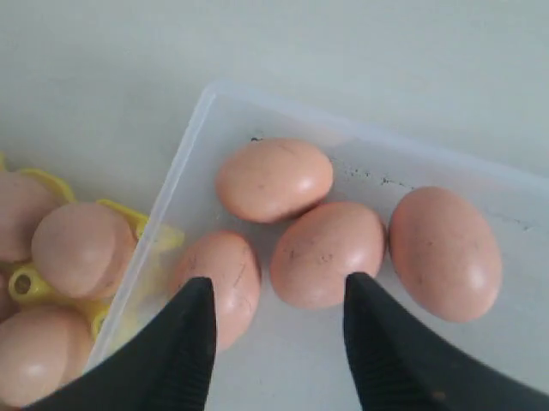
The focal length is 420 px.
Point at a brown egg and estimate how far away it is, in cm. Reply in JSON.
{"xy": [336, 240], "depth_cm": 17.9}
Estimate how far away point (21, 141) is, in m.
0.275
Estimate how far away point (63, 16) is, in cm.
28.6
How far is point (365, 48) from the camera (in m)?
0.244
